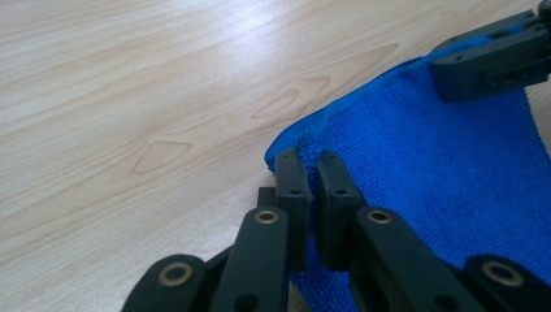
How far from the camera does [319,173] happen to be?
0.09 meters

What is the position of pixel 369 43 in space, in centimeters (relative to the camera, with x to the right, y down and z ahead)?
(7.0, -8.5, 21.1)

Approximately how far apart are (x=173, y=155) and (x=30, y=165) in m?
0.07

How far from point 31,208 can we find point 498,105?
24.4cm

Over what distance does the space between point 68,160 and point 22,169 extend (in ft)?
0.06

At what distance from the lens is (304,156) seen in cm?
10.9

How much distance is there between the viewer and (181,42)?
187 mm

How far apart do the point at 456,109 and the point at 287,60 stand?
106 mm

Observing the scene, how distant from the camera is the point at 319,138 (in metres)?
0.11

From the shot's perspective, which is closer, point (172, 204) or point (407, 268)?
point (407, 268)

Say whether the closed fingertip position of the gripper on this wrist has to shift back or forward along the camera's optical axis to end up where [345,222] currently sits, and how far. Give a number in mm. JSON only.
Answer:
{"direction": "back", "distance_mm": 37}

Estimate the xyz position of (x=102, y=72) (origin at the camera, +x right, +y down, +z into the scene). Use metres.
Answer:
(-0.104, -0.050, 0.167)

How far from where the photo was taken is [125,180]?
5.35 inches

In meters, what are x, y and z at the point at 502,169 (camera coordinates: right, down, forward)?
(0.124, 0.007, 0.153)

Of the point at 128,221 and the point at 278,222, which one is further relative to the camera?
the point at 128,221

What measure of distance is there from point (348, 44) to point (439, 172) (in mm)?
113

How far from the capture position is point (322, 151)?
11.1 cm

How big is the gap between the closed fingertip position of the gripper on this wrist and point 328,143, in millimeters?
18

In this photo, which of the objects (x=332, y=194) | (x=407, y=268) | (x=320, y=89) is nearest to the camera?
(x=407, y=268)

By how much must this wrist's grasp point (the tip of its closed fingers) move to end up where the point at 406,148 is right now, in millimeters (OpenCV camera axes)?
(55, -11, 26)

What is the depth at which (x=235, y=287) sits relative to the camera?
5.0 cm

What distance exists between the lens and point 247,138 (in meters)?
0.16

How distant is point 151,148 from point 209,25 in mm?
105

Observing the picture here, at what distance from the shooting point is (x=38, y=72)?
16.1 centimetres

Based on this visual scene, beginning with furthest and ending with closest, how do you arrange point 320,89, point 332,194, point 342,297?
point 320,89 → point 342,297 → point 332,194

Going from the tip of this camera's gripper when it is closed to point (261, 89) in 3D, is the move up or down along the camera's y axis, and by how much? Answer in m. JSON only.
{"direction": "up", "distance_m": 0.049}

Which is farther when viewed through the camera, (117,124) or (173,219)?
(117,124)
